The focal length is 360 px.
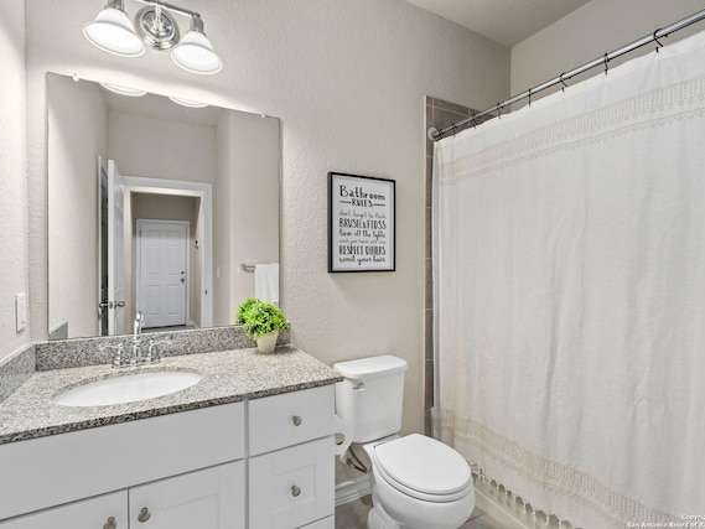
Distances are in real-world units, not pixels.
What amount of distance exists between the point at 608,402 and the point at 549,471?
1.35 feet

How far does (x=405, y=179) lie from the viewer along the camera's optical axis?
81.0 inches

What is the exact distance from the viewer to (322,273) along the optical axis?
180cm

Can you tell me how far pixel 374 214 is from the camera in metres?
1.94

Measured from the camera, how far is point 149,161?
4.69 ft

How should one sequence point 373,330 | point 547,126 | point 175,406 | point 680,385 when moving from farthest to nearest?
point 373,330
point 547,126
point 680,385
point 175,406

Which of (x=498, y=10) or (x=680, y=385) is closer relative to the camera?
(x=680, y=385)

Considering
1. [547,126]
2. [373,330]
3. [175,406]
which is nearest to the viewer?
[175,406]

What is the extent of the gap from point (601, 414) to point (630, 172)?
2.85 ft

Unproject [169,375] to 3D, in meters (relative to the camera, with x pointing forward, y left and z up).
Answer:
(1.30, 0.68, -0.41)

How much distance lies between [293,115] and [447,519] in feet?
5.83

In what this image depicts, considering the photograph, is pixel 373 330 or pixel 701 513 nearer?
pixel 701 513

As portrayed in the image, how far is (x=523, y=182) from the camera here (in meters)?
1.63

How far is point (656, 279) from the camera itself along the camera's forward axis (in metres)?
1.21

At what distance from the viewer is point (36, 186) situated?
1.23 metres

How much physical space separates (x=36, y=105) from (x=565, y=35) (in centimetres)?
262

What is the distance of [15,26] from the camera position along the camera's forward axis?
1.13m

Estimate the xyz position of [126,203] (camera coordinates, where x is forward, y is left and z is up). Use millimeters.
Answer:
(1413, 916, 246)

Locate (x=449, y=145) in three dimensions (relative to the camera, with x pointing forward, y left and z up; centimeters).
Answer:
(202, -53, 66)

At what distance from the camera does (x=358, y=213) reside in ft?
6.18

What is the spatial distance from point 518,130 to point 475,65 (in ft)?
3.08

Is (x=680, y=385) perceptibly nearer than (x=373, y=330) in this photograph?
Yes

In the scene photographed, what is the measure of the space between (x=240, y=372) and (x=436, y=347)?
124cm
